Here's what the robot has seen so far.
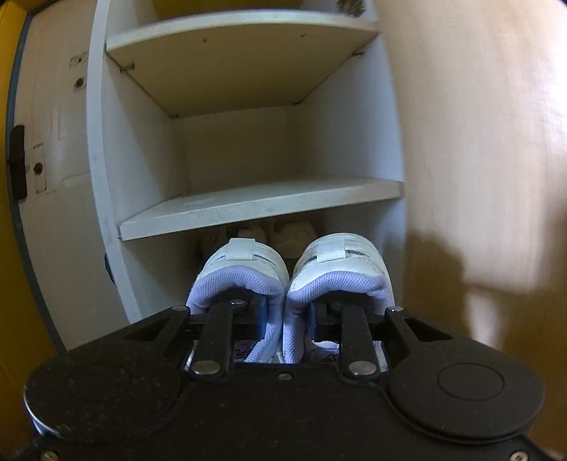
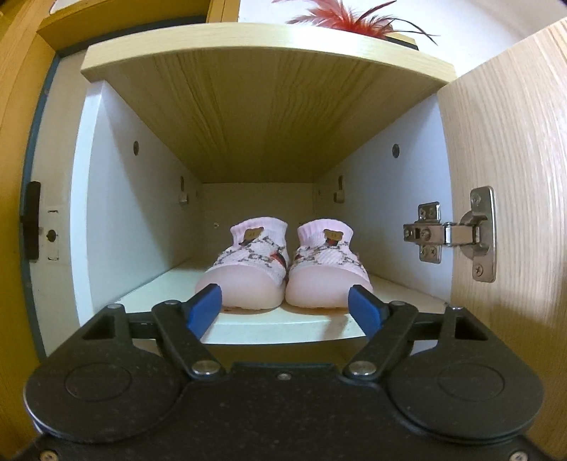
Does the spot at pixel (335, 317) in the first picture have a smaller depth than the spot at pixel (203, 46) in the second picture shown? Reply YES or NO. YES.
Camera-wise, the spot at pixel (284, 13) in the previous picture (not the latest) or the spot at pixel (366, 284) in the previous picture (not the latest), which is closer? spot at pixel (366, 284) in the previous picture (not the latest)
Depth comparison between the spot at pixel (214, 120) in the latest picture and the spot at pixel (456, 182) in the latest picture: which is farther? spot at pixel (214, 120) in the latest picture
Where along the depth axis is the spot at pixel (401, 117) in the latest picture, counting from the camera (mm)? 203
